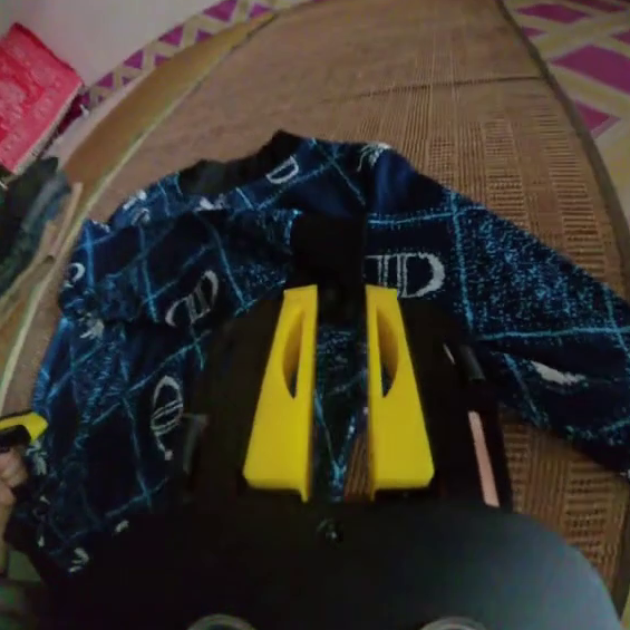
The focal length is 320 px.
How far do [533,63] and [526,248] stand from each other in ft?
1.59

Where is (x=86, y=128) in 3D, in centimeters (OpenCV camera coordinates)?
(-168.5, -127.8, 170.7)

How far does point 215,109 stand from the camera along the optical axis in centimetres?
73.8

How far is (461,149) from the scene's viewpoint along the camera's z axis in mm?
353

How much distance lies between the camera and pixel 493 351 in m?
0.22

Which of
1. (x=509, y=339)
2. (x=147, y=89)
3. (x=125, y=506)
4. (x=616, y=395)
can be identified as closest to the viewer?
(x=616, y=395)

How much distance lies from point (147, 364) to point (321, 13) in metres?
1.47

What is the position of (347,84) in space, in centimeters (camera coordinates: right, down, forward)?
(5.8, -48.0, 55.1)

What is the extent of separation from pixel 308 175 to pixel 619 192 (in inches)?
16.57

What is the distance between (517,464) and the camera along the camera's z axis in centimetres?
20.9

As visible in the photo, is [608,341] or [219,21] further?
[219,21]

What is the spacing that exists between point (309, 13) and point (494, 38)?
3.340 feet

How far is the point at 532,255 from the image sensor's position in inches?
10.01

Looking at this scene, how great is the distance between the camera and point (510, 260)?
259mm

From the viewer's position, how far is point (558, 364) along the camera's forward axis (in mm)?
207

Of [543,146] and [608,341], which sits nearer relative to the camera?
[608,341]

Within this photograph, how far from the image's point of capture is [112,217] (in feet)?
2.05

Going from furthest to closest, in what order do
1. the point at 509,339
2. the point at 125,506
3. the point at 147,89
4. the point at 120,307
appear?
the point at 147,89 > the point at 120,307 > the point at 125,506 > the point at 509,339

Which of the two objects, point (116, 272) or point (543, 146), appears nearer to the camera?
point (543, 146)

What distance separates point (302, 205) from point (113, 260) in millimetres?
384

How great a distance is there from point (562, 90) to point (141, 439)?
80.8cm

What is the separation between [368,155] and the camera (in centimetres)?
36.0

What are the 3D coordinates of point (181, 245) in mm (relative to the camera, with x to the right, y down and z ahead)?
(-204, -101, 452)
